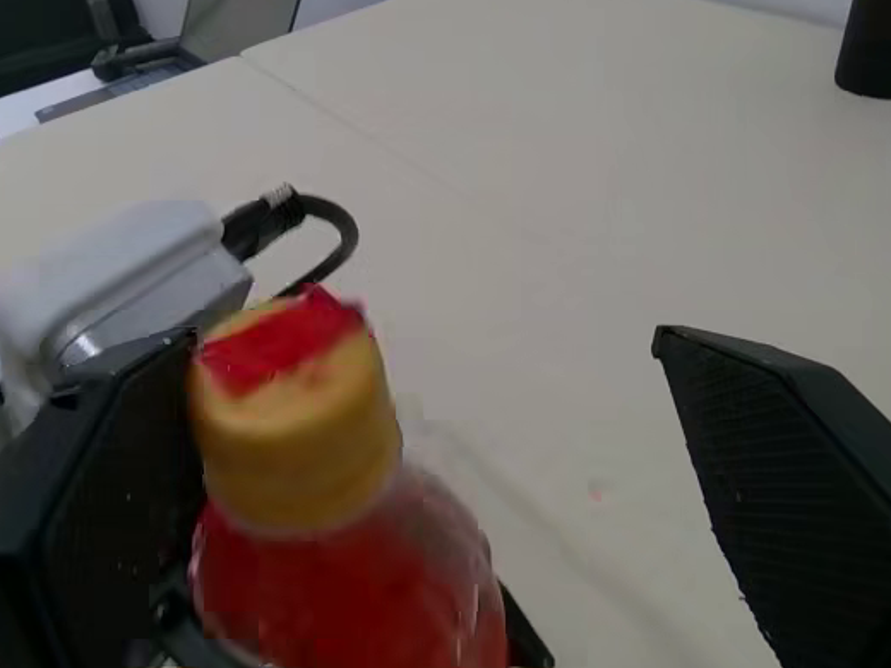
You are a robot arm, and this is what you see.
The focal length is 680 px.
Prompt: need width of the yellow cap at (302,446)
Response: 2.6 cm

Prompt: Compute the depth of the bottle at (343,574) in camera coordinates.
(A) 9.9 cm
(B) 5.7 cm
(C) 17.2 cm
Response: (A)

